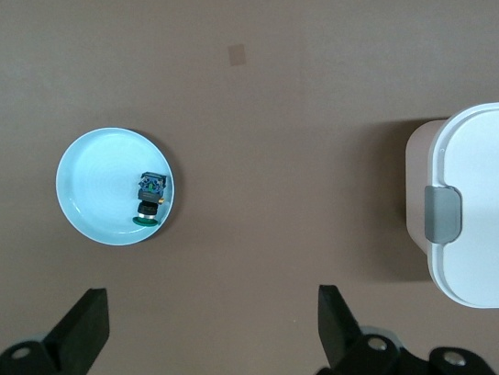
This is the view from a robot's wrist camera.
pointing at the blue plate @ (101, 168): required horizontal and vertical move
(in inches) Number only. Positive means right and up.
(-8.1, +0.4)
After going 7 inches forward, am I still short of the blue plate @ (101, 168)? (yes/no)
Yes
